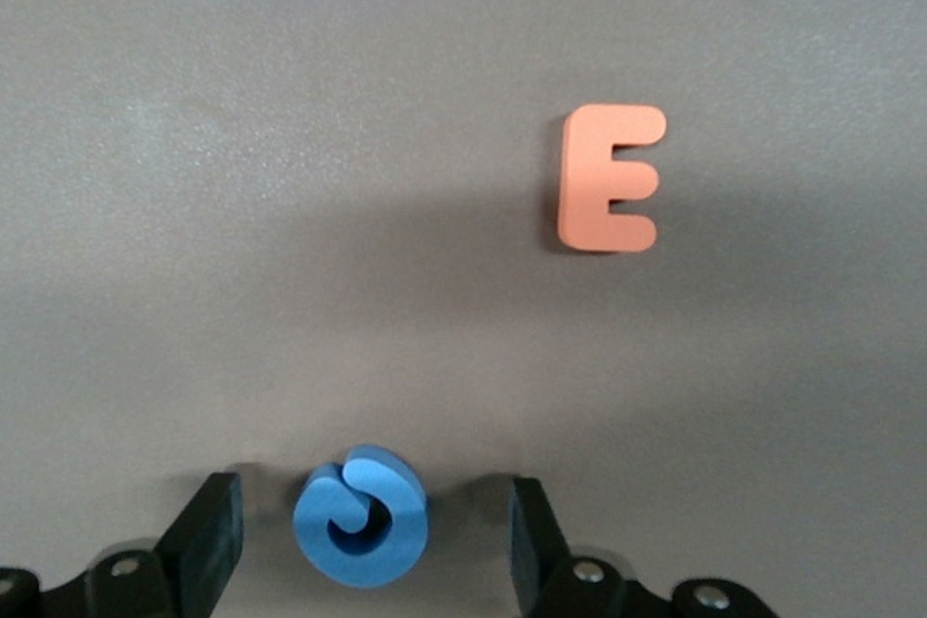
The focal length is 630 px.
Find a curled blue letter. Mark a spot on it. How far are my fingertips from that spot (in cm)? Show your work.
Where the fingertips would meet: pixel (374, 520), depth ≈ 16.4 cm
Curled blue letter: pixel (360, 515), depth ≈ 15.0 cm
Forward = object depth - fingertip depth = 15.0 - 16.4 = -1.4 cm
Right of the fingertips ≈ -0.2 cm
Down from the fingertips ≈ -0.7 cm
Total distance = √(forward² + right² + down²) = √((-1.4)² + (-0.2)² + (-0.7)²) = 1.6 cm
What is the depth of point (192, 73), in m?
0.144
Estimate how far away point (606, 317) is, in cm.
14.8
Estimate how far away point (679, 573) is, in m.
0.156
